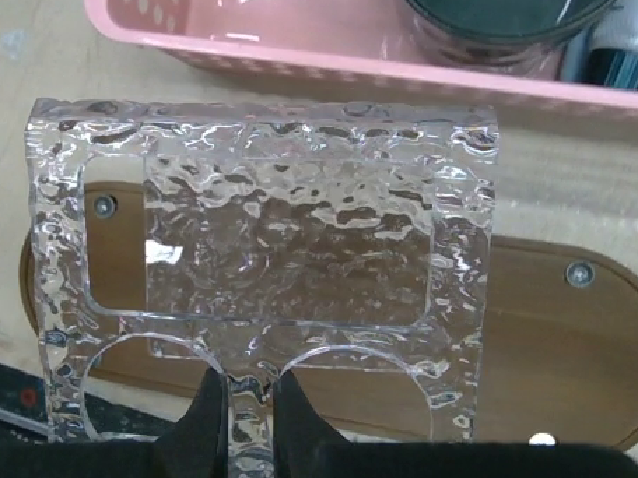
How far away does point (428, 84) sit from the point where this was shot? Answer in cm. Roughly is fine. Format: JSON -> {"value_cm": 23}
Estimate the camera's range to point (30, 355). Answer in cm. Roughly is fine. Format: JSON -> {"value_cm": 33}
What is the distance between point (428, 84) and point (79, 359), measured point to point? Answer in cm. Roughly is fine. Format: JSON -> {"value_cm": 16}
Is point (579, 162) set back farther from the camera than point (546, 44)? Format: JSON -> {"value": true}
